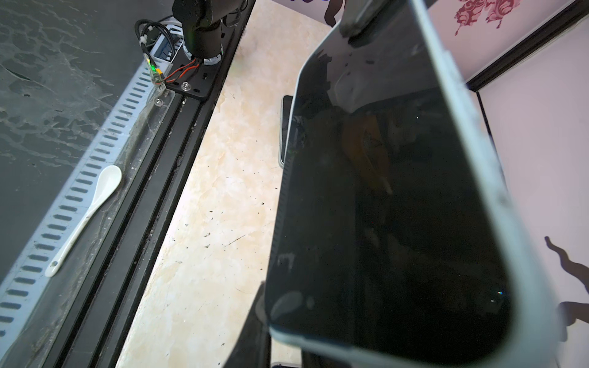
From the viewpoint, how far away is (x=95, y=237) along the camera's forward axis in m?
0.249

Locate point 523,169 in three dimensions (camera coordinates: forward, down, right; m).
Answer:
(0.520, -0.018, 0.599)

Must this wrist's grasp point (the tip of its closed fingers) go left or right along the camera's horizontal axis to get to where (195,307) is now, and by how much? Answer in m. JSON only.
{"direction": "left", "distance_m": 0.115}

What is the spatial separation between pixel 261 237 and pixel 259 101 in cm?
23.8

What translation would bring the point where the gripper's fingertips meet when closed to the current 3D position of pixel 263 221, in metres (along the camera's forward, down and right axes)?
(0.221, 0.013, -0.037)

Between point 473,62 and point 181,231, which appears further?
point 473,62

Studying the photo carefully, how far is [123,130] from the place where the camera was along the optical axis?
30.4 centimetres

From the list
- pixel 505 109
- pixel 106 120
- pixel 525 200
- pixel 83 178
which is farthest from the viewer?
pixel 505 109

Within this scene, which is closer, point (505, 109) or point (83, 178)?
point (83, 178)

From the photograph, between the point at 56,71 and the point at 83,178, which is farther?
the point at 56,71

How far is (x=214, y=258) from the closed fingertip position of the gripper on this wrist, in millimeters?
218

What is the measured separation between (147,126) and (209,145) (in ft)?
0.306

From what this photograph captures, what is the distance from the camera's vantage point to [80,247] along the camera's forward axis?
0.243 meters

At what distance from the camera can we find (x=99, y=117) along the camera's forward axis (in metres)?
0.301

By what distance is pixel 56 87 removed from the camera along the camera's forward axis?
299 mm

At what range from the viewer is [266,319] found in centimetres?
7.0

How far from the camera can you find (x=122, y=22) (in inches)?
14.59

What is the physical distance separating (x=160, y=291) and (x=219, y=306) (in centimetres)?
7.2

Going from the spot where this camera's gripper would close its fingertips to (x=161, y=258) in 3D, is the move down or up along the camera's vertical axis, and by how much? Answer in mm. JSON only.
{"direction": "down", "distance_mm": 47}

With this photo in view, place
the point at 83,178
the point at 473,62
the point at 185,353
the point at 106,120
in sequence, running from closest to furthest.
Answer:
the point at 185,353 < the point at 83,178 < the point at 106,120 < the point at 473,62

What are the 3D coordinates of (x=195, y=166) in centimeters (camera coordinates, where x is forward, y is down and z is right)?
(32.0, -1.5, -14.1)

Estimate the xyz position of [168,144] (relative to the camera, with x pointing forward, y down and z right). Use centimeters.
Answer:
(32.0, -4.8, -18.4)

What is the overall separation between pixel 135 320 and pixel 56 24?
44.6 centimetres

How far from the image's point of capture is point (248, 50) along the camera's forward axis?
0.439m

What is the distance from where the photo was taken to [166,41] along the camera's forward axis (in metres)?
0.384

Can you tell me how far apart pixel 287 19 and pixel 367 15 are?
1.696ft

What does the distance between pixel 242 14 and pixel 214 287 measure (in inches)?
20.64
